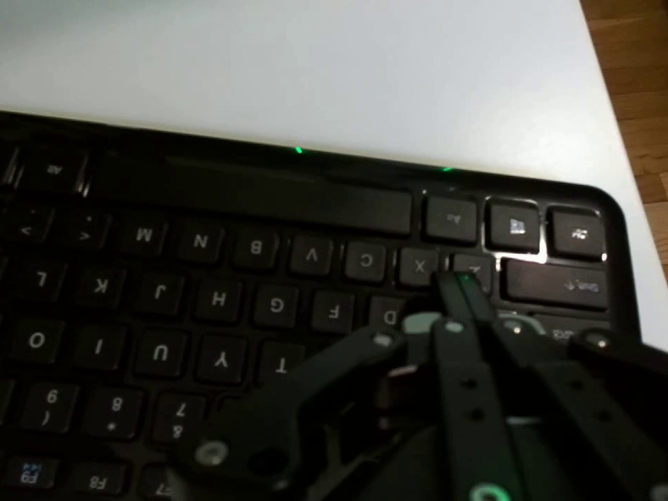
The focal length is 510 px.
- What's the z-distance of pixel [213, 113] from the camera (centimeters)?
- I'd estimate 20.9 centimeters.
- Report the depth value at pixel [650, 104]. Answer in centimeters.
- Its depth is about 106.7 centimeters.
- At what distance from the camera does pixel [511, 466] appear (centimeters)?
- It's about 7.3 centimeters away.
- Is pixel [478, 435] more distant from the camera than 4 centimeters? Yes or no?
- Yes
